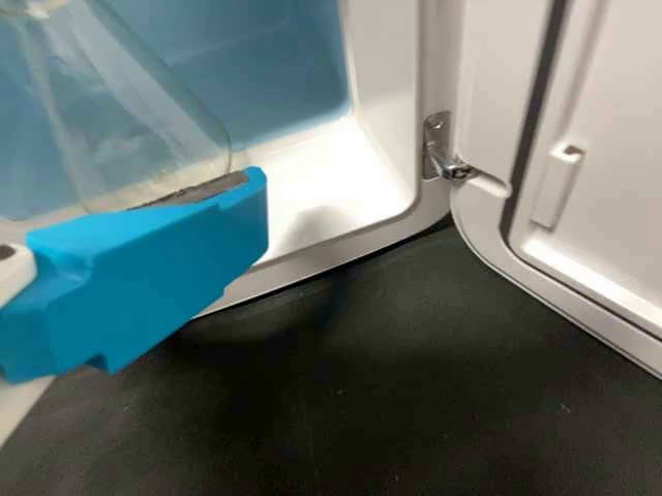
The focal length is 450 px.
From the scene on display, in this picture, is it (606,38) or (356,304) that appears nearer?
(606,38)

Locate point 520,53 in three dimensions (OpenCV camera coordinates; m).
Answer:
(0.050, -0.051, 0.120)

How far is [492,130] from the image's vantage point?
0.464 feet

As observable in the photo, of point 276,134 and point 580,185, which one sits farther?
point 276,134

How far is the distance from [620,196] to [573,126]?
0.023 meters

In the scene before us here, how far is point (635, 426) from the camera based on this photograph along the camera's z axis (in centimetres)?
16.1

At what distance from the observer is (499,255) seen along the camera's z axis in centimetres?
17.4

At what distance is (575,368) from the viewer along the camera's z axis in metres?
0.178

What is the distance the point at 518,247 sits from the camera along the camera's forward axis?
16.6 cm

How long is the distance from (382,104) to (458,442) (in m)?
0.136

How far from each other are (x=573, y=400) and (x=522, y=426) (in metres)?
0.022

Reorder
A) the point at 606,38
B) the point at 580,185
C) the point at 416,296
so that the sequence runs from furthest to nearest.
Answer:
the point at 416,296 > the point at 580,185 > the point at 606,38

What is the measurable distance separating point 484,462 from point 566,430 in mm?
33

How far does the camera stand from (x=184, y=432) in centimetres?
18.1

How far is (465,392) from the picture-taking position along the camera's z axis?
0.177 meters

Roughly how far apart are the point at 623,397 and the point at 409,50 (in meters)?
0.147

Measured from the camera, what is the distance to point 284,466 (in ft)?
0.546

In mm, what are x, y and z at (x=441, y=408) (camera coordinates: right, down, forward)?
(42, 62, 174)

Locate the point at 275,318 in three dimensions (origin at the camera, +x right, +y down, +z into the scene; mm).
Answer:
(-26, 34, 211)

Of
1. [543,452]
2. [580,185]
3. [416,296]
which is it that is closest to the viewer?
[580,185]

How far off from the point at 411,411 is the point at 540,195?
93 millimetres

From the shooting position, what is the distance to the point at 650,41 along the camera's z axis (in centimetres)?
9.8

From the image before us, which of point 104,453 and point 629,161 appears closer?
point 629,161
